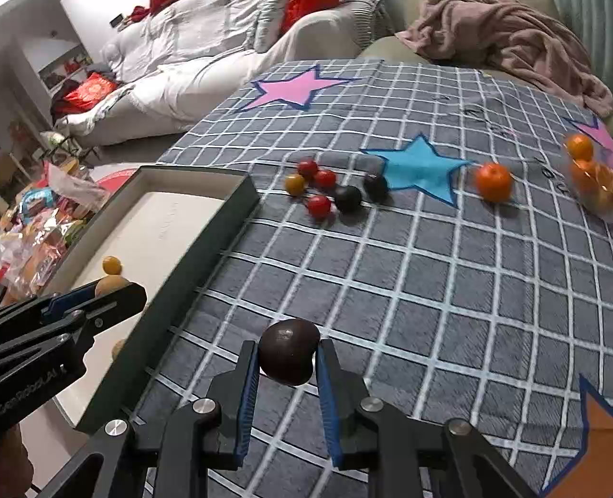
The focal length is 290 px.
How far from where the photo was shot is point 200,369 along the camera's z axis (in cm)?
20.1

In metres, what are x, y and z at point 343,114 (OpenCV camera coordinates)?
(0.054, -0.192, 0.388)

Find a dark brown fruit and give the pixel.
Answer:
(287,352)

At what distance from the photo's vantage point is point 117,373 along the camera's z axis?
177 millimetres

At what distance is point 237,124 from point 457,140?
33.0 cm

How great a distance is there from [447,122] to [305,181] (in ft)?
0.719

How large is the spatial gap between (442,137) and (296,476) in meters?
0.372

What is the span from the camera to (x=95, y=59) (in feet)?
6.773

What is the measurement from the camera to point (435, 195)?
262mm

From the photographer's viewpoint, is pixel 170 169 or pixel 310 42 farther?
pixel 310 42

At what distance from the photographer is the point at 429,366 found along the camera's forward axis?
0.171 metres

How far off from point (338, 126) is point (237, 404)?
367 mm

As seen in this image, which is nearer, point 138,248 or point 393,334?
point 393,334

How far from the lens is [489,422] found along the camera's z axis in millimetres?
136

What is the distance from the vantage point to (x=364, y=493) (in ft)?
0.422

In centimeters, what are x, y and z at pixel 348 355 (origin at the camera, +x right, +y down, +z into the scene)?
(2.9, 7.1, 18.8)

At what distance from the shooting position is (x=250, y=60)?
3.375 feet

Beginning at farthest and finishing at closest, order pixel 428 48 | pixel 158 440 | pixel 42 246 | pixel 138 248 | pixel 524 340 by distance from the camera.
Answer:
pixel 428 48
pixel 42 246
pixel 138 248
pixel 524 340
pixel 158 440
